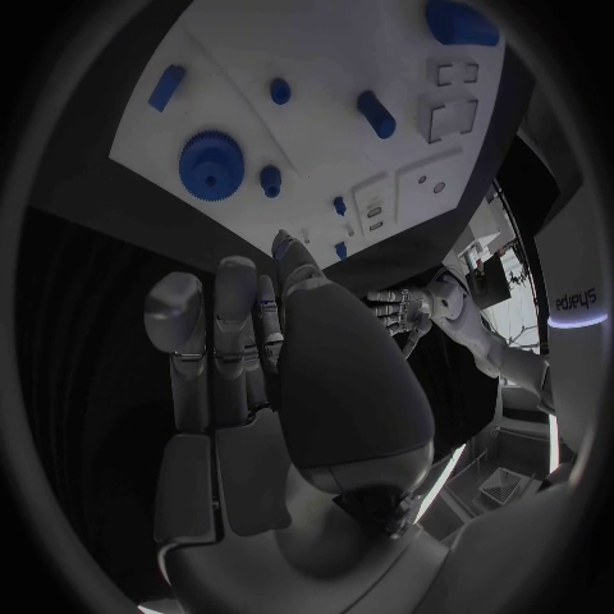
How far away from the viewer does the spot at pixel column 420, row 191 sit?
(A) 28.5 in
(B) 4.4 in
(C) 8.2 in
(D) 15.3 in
C
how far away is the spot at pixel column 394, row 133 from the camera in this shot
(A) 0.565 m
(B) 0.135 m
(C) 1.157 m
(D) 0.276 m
B
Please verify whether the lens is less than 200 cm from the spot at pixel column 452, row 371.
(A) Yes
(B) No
A
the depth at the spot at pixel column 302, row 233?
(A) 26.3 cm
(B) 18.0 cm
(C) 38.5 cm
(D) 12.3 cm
A
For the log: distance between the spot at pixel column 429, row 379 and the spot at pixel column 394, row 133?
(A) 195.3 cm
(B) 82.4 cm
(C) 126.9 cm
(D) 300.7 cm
C
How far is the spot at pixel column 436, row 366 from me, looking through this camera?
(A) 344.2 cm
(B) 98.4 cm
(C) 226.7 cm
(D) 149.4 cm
B
